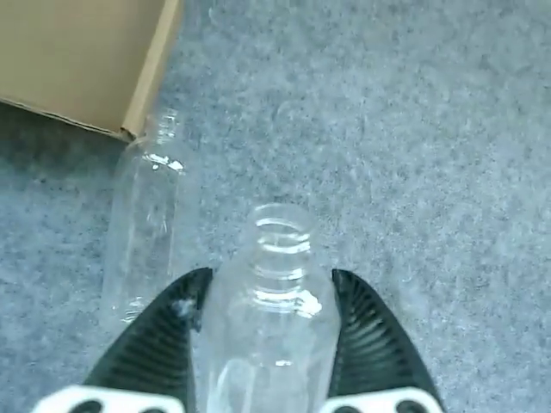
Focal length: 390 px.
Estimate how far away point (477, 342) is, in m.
0.267
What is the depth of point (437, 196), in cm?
25.9
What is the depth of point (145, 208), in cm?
21.5
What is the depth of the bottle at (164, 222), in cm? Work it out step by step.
Real size ≈ 4.4 cm
Endpoints: (111, 217), (194, 226)
Size in pixels = √((194 − 111)² + (226 − 217)²) = 83 px
Depth = focal length × real size ÷ size in pixels = 390 × 4.4 ÷ 83 = 20.7 cm
